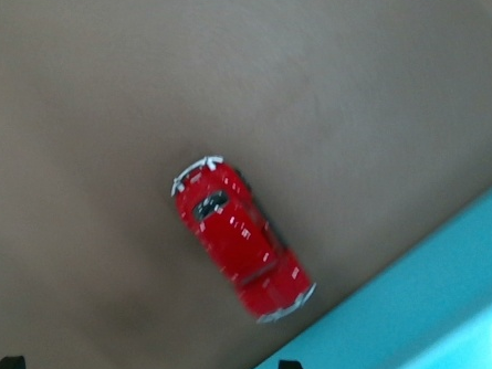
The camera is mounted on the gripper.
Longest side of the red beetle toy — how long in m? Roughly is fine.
0.11 meters
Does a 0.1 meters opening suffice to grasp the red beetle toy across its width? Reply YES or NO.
YES
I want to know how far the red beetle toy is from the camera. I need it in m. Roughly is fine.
0.26 meters
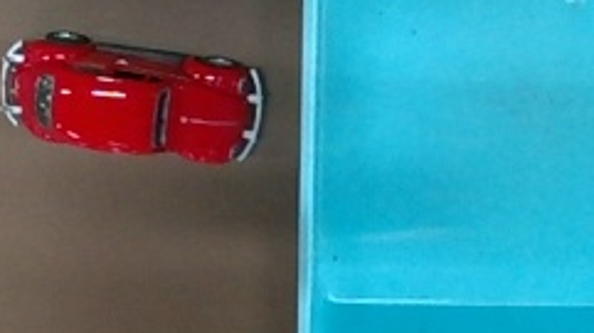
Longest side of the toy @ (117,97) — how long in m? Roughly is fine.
0.11 meters
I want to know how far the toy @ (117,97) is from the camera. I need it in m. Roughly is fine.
0.40 meters
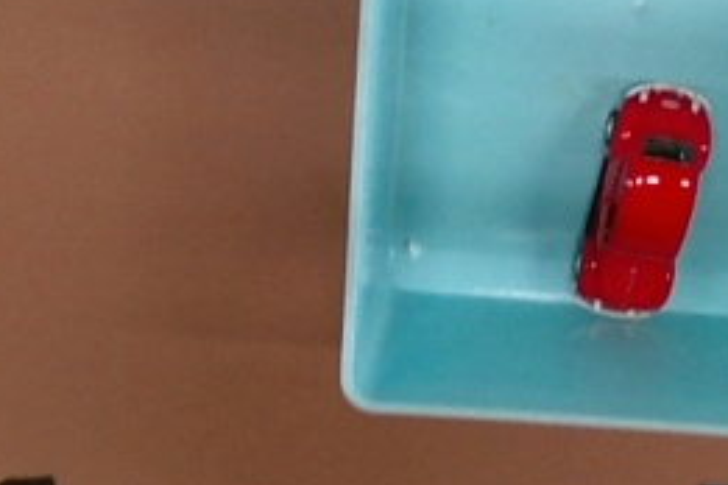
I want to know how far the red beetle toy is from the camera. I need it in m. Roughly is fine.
0.48 meters
